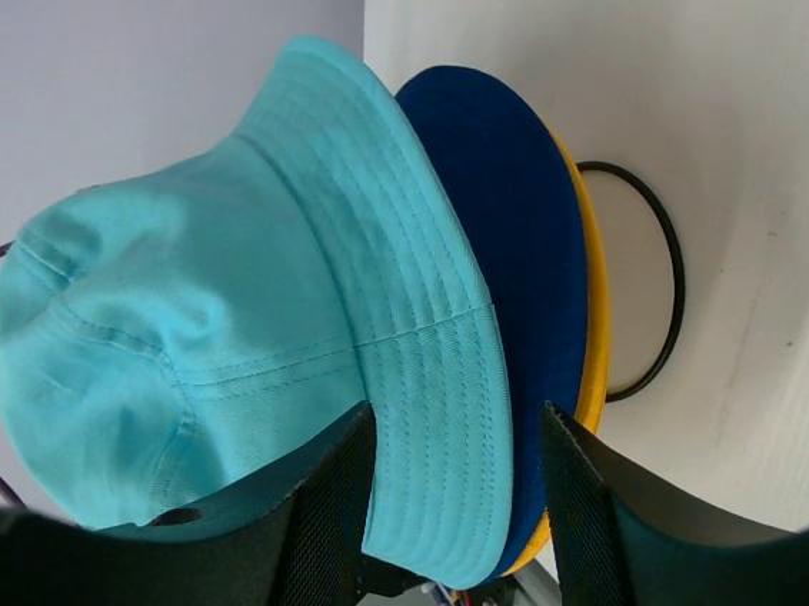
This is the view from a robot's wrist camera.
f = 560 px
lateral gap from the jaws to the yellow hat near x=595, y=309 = Right: 4.7 centimeters
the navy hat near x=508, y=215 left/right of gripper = Right
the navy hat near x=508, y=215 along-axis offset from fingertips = 8.1 centimeters
